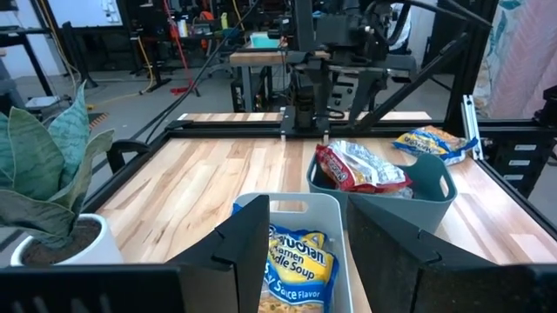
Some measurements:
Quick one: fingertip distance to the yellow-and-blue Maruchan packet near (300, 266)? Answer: 21.0 cm
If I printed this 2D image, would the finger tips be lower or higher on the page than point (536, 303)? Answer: higher
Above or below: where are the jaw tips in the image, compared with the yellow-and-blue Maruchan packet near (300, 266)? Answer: above
